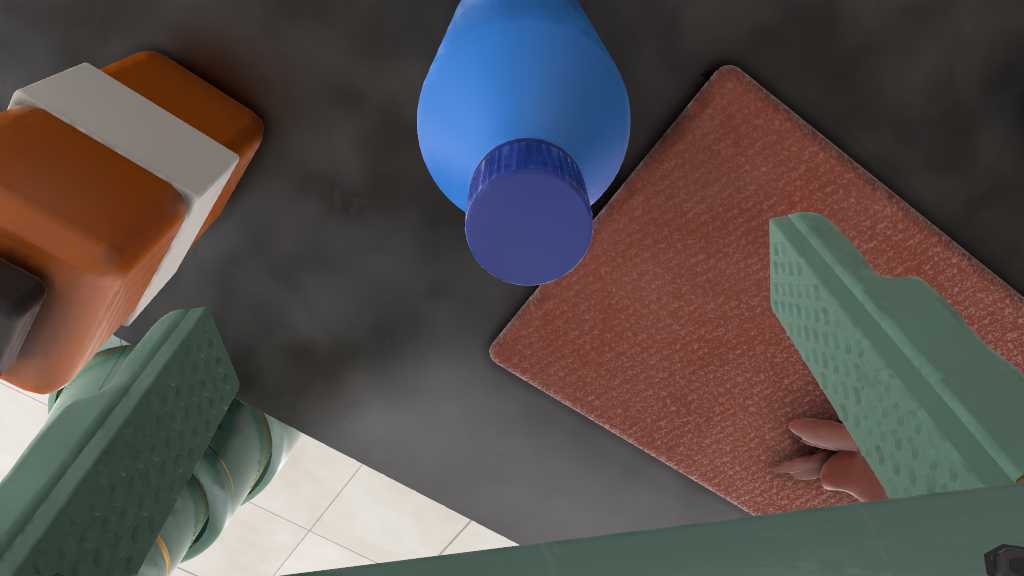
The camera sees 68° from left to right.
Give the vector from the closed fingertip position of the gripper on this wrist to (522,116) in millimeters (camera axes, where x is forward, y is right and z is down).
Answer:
(66, 8, -53)

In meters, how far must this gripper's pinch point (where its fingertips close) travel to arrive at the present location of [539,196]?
0.042

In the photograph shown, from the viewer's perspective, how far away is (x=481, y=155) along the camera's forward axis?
0.721 feet

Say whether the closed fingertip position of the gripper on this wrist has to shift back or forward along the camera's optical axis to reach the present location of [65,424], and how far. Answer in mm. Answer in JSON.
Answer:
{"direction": "back", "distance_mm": 33}

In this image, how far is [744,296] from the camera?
48.3cm

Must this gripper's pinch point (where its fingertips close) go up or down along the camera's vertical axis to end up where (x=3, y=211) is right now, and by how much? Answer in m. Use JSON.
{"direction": "up", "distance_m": 0.030}

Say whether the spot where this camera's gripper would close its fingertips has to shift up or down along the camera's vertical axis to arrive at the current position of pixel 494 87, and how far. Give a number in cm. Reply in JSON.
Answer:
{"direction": "up", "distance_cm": 6.4}

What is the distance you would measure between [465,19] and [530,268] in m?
0.136

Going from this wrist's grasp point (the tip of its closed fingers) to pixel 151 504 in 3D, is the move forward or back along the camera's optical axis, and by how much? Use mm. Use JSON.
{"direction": "back", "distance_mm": 31}

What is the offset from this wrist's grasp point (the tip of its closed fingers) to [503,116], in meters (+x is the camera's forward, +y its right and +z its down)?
(0.068, 0.002, -0.054)

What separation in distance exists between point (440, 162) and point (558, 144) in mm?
50

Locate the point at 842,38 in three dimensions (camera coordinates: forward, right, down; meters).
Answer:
(0.426, 0.186, -0.141)

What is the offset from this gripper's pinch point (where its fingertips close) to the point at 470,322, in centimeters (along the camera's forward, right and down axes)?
(36.0, -2.4, 2.0)

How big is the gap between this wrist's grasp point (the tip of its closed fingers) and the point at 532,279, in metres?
0.043

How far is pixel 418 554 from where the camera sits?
1.864 m

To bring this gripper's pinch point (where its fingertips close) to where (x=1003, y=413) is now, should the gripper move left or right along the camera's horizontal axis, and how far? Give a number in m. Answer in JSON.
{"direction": "right", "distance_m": 0.060}

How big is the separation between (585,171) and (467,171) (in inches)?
1.41

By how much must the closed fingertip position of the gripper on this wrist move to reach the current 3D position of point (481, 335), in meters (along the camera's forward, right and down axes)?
(0.365, -0.016, 0.029)

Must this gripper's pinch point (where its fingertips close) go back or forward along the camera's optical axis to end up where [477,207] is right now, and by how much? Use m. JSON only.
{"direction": "forward", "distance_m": 0.032}

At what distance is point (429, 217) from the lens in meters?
0.477
